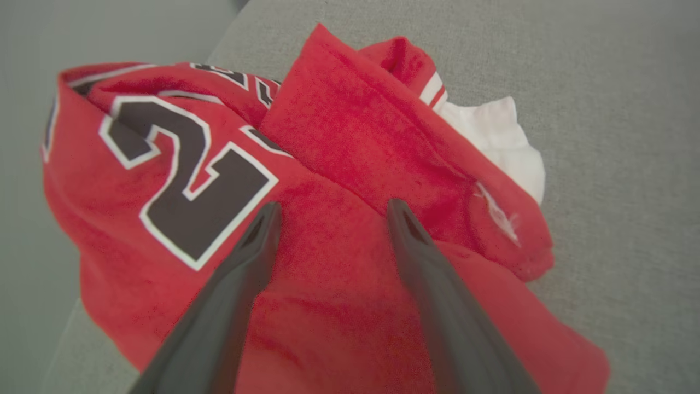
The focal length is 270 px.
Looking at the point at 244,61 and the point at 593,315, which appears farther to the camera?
the point at 244,61

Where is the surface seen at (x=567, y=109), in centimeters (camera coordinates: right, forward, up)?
(15.4, 18.4, 5.6)

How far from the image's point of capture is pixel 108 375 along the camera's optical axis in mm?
173

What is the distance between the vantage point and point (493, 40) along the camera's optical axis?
21.8cm

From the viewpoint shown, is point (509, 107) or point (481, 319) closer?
point (481, 319)

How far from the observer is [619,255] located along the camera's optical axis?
146 millimetres

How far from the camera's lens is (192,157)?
0.115 metres

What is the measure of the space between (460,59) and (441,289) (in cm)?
20.2

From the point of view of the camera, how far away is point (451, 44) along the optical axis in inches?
8.62

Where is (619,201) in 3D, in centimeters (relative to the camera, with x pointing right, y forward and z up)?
(16.5, 15.6, -0.7)

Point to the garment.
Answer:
(350,136)

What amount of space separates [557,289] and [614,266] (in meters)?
0.037

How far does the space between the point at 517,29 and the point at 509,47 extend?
0.087 feet

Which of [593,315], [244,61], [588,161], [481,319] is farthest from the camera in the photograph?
[244,61]

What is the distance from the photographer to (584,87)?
0.192m

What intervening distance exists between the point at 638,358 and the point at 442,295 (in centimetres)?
15.2

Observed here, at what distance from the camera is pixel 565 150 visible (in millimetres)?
172

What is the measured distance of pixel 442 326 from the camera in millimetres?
62
